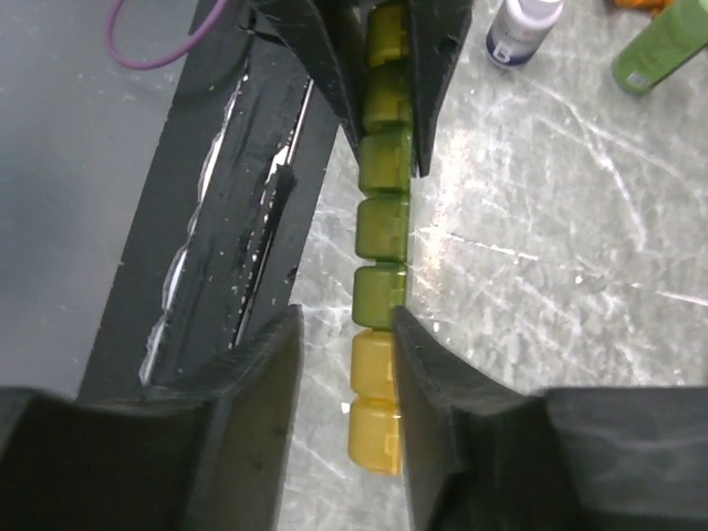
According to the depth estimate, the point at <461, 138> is 42.1 centimetres from the camera.
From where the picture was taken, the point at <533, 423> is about 3.6 centimetres away.
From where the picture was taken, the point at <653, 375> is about 39.4 centimetres away.
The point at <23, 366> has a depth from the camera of 36.5 centimetres.
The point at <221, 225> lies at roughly 39.4 centimetres from the camera.
